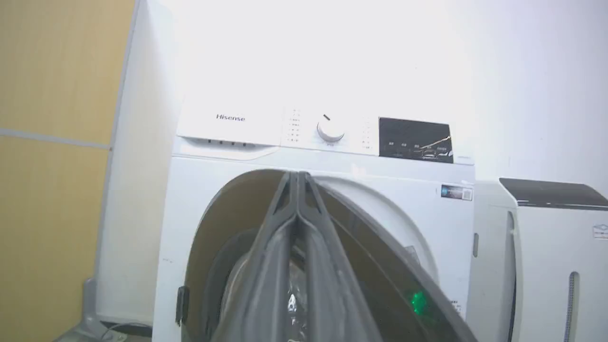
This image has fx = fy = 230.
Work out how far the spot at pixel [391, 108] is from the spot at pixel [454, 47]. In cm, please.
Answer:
65
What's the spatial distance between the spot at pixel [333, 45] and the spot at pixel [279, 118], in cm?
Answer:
53
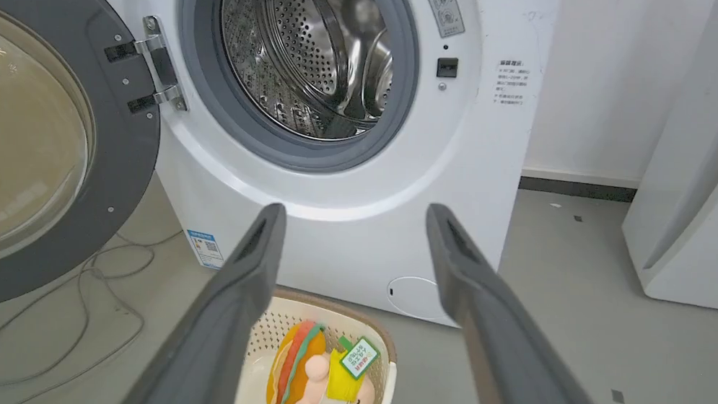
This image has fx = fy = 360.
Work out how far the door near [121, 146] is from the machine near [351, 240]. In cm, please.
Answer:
37
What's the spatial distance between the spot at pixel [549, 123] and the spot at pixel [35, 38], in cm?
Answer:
97
